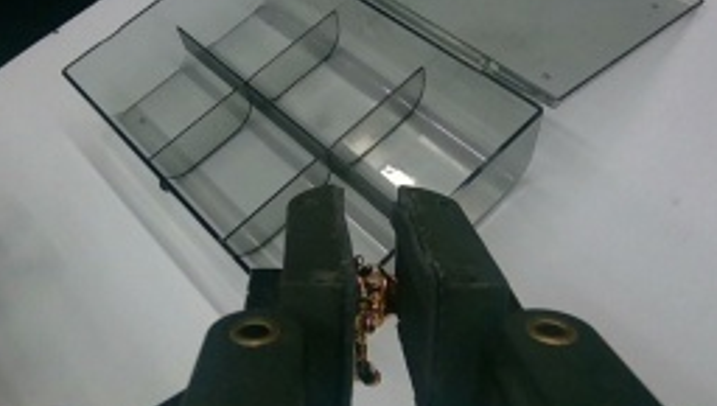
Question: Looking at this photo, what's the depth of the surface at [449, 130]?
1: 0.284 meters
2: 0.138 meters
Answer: 1

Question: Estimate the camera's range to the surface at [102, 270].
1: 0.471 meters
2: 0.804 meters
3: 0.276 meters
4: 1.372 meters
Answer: 3

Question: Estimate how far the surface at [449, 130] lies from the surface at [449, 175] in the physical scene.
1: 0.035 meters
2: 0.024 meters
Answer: 2

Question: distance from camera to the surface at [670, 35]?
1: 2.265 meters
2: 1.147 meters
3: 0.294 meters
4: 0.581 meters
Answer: 3

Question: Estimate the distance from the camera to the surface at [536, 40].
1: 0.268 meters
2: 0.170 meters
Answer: 1

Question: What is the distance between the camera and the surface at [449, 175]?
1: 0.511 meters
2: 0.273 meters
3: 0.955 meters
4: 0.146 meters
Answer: 2

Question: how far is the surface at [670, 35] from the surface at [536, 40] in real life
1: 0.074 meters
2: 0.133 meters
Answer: 1

